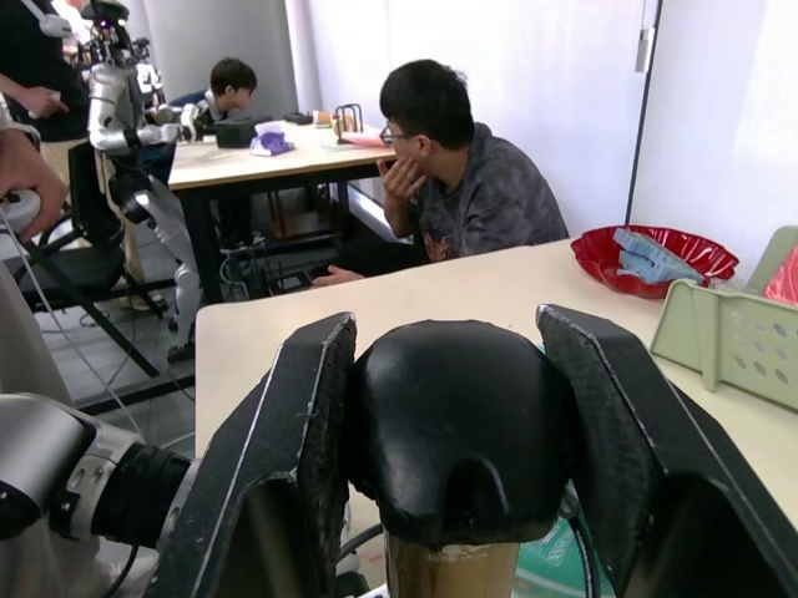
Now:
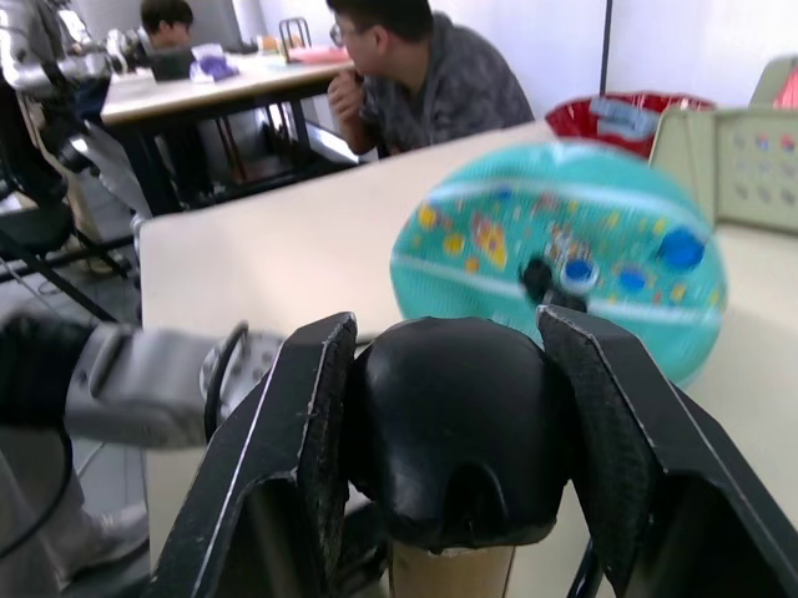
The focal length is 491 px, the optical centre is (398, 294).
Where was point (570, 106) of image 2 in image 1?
[595, 234]
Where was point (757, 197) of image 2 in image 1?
[754, 371]
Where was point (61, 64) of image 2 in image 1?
[140, 131]
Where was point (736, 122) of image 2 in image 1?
[737, 304]
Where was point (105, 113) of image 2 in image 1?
[172, 181]
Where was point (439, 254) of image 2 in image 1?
hidden
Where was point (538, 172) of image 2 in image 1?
hidden
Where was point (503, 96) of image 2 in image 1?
[533, 204]
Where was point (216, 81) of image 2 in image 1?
[273, 155]
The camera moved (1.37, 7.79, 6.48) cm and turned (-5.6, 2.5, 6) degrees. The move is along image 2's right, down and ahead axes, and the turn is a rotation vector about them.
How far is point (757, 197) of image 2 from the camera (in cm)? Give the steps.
In image 1: (754, 371)
Lens distortion: small
With the camera's turn undone = (754, 371) rotated by (5.6, -2.5, -6) degrees = (723, 286)
Disparity in y = 286 - 197 = 89 px
Pixels from centre = 286 - 294 = -8 px
Depth = (focal length · move down - pixels from centre · move ahead) / disparity = (491 · 7.79 - (-8) · 6.48) / 89 = (3824.89 - (-51.84)) / 89 = 3876.73 / 89 = 43.6 cm
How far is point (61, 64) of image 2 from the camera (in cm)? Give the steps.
In image 1: (140, 131)
Lens distortion: small
With the camera's turn undone = (140, 131) rotated by (5.6, -2.5, -6) degrees = (83, 102)
Disparity in y = 102 - 64 = 38 px
Pixels from centre = 102 - 294 = -192 px
Depth = (focal length · move down - pixels from centre · move ahead) / disparity = (491 · 7.79 - (-192) · 6.48) / 38 = (3824.89 - (-1244.16)) / 38 = 5069.05 / 38 = 133.4 cm
